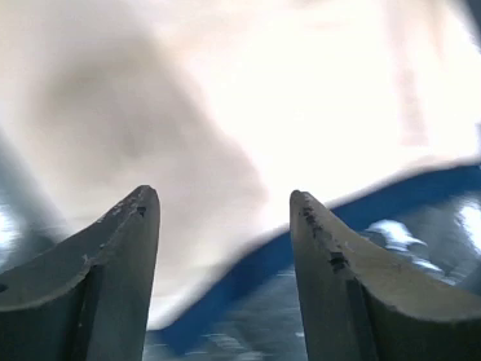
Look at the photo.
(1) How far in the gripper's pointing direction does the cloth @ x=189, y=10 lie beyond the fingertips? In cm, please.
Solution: 6.3
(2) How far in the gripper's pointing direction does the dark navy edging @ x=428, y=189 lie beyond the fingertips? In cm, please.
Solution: 3.9
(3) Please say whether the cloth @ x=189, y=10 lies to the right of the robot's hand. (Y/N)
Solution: N
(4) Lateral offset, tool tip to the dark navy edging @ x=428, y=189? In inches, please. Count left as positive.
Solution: -3.3
